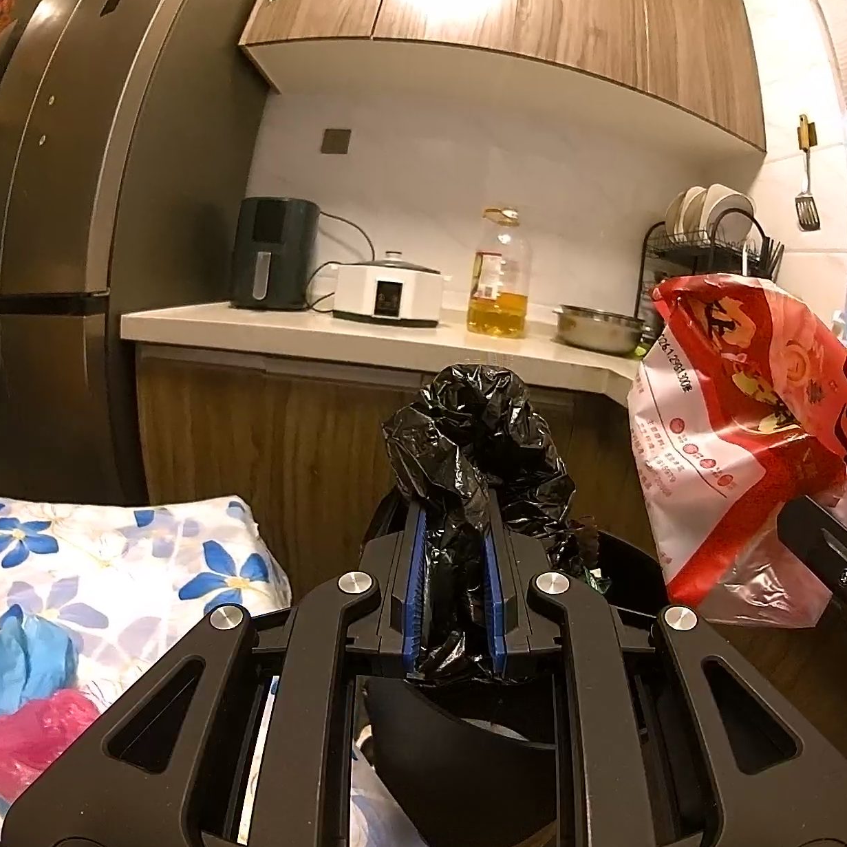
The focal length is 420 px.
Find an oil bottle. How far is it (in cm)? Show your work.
Position in the image: (498, 280)
Opposite edges: (473, 268), (530, 275)
Apparent span = √((530 - 473)² + (275 - 268)²) = 57 px
Real span ≈ 15.1 cm
Depth = focal length · real span / apparent span = 420 · 15.1 / 57 = 111.3 cm
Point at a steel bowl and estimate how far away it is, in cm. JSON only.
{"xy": [600, 326], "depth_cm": 105.5}
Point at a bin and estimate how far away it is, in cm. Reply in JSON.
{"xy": [624, 548], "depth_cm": 30.6}
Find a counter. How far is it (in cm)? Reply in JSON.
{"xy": [321, 335], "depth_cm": 69.4}
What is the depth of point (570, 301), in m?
1.277
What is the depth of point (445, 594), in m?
0.098
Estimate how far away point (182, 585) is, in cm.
27.5
